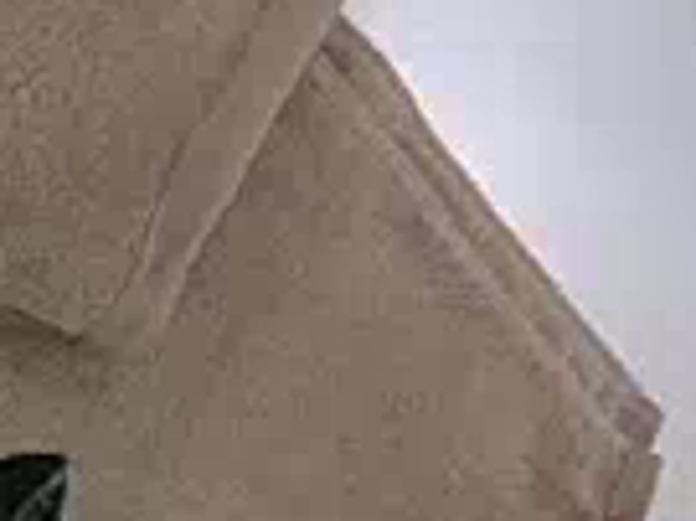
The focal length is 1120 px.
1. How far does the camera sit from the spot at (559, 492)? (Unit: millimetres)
~446 millimetres
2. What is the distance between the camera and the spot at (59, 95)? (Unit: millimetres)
~298 millimetres
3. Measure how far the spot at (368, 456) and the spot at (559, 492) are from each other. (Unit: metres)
~0.100 metres
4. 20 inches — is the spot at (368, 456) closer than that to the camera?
Yes
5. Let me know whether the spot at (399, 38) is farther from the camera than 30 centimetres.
Yes
